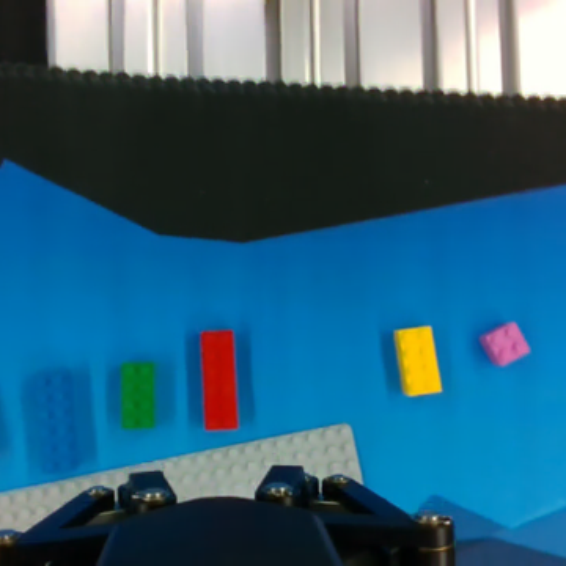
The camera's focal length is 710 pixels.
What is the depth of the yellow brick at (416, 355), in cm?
33.9
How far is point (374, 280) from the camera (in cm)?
35.5
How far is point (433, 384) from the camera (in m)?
0.34
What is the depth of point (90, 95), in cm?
35.8
